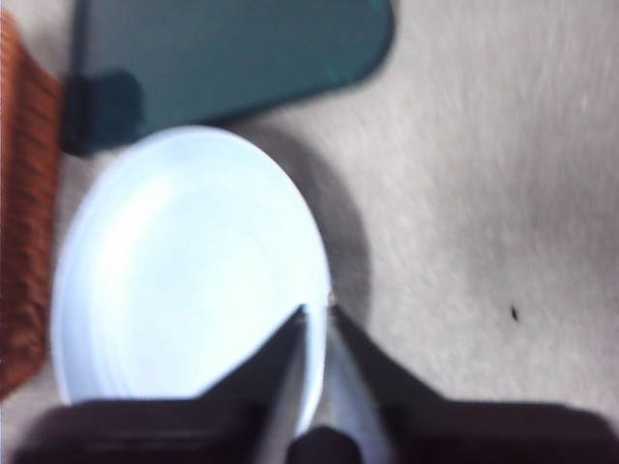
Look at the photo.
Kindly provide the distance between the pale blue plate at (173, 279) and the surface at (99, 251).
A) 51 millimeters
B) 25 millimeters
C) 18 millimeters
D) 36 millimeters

A) 51 millimeters

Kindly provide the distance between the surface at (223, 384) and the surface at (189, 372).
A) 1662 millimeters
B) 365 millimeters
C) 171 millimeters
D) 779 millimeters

C) 171 millimeters

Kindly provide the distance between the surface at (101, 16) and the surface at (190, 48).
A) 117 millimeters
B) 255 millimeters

A) 117 millimeters

